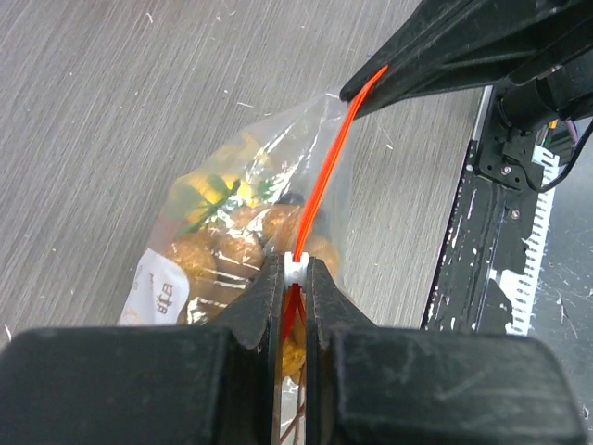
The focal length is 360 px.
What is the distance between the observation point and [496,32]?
0.402 feet

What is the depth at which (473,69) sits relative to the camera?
6.51 inches

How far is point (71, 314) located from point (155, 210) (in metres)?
0.120

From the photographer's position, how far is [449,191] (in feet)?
1.418

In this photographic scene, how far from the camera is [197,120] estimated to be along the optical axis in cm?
38.0

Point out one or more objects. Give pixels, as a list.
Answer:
- orange-red zipper [326, 177]

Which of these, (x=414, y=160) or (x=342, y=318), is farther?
(x=414, y=160)

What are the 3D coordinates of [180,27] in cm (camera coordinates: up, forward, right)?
(21.4, 39.1, -12.7)

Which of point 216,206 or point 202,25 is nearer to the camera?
point 216,206

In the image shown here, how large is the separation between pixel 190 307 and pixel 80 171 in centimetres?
27.3

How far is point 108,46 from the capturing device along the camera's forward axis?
371mm

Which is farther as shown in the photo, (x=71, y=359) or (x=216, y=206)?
(x=216, y=206)

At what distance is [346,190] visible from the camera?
395mm

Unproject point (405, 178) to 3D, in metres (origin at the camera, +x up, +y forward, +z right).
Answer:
(0.054, 0.422, 0.126)

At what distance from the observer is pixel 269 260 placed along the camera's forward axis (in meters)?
0.144

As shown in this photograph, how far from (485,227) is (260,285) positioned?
402mm

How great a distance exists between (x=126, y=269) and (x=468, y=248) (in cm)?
37.3

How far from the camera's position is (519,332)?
421 millimetres
